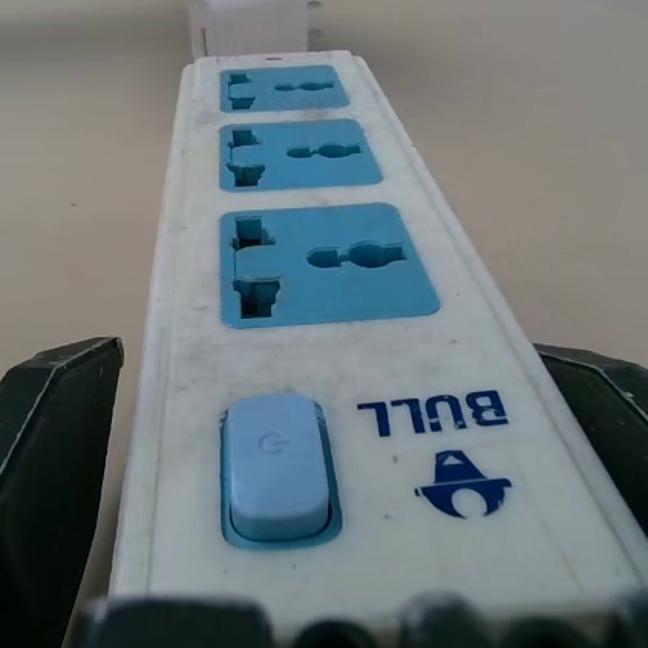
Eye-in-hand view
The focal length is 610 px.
Q1. Camera-frame coordinates of the pale blue switch (x right, y down, z forward), in centimetres?
A1. 0.2, 2.0, 6.6

Q2. What is the position of the power strip in centimetres, measured from the camera along the axes x right, y down, z forward?
A2. 1.2, 1.7, 7.3

